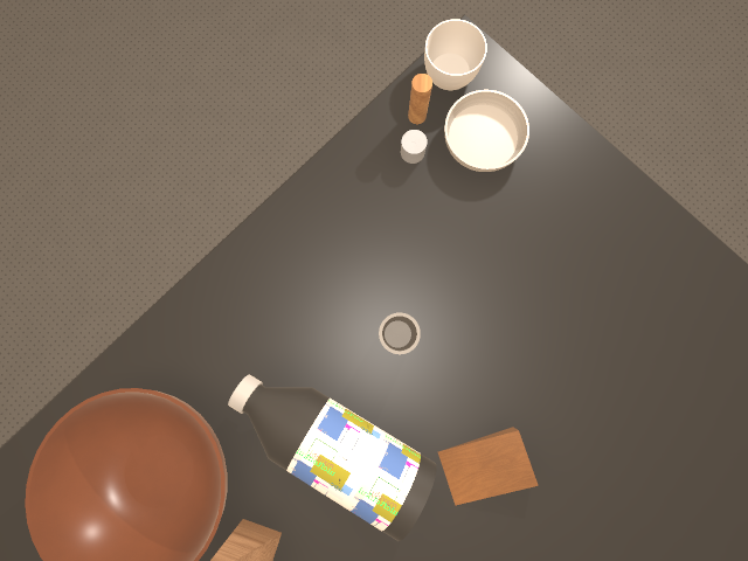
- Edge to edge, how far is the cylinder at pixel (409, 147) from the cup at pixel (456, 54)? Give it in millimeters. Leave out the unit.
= 52
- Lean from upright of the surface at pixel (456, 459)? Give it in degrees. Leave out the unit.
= 77
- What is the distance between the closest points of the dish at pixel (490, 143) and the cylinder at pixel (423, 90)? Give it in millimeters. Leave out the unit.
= 20
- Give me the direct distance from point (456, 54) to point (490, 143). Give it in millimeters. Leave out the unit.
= 100
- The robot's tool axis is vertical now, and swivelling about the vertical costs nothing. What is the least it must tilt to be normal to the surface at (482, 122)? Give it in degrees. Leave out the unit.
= 0
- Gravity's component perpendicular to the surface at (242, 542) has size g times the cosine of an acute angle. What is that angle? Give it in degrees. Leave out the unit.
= 90
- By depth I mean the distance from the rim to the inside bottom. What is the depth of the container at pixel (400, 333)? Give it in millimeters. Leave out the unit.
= 41
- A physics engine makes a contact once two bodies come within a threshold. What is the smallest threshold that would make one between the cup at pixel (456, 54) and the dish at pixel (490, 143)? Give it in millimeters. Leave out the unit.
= 10
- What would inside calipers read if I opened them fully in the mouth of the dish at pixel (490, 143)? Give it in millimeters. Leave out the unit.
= 75
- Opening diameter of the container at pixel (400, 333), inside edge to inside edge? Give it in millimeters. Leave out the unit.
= 29
